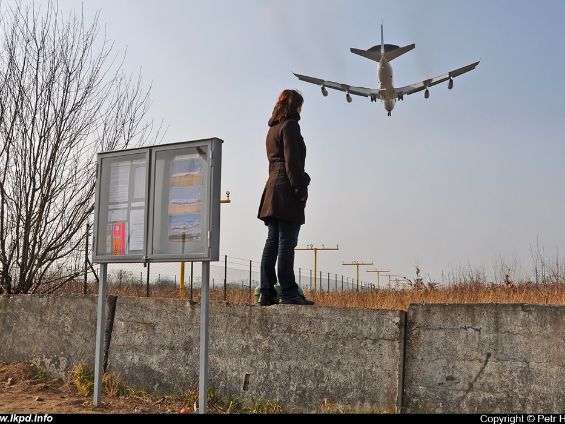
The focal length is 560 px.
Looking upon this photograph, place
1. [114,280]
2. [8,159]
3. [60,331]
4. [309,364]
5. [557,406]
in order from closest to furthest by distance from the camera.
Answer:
[557,406] → [309,364] → [60,331] → [8,159] → [114,280]

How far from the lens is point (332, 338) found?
445cm

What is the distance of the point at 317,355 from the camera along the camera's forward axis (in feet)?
14.7

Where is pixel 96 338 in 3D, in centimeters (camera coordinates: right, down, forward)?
(-160, 109, 487)

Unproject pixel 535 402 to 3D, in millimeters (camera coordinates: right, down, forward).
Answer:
(1716, 1294, 3804)

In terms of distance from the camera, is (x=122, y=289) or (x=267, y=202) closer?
(x=267, y=202)

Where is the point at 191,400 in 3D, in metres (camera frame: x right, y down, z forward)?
(-0.78, 1.60, 4.80)

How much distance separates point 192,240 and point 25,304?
2.86 m

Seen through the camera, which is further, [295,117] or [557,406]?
[295,117]

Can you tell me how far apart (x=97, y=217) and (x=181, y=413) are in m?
1.78

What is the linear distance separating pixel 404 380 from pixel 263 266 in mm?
1568

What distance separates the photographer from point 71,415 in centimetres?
445

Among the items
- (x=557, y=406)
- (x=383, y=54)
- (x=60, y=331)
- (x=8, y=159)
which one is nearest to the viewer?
(x=557, y=406)

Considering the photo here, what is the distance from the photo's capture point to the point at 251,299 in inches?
329

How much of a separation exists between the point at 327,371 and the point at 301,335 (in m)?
0.34

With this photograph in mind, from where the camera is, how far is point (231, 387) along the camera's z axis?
4769mm

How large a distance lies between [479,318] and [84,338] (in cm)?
370

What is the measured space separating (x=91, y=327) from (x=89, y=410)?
1.05 m

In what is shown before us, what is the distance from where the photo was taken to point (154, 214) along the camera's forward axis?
453 cm

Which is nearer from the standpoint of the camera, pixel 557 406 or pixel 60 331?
pixel 557 406

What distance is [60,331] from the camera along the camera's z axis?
5.72 m

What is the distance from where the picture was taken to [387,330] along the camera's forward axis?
4.25 m

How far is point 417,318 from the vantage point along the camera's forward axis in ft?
13.8
